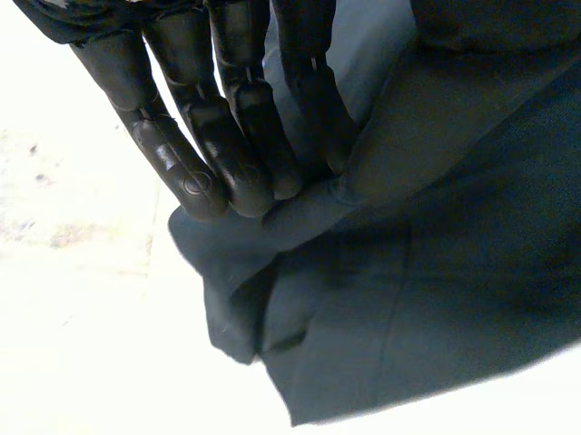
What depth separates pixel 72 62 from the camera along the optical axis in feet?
1.701
